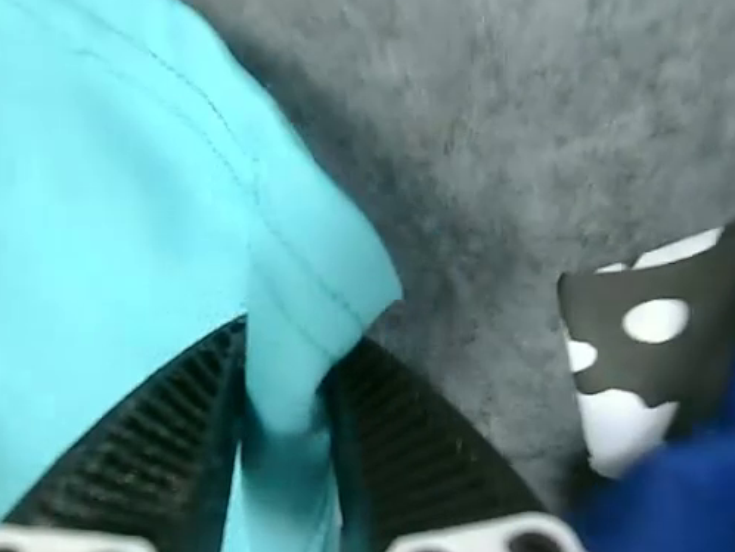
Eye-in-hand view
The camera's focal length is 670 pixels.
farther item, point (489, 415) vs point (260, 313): point (489, 415)
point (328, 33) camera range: 6 in
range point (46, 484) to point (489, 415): 4 in
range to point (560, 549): 3 in
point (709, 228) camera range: 6 in
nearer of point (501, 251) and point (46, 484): point (46, 484)
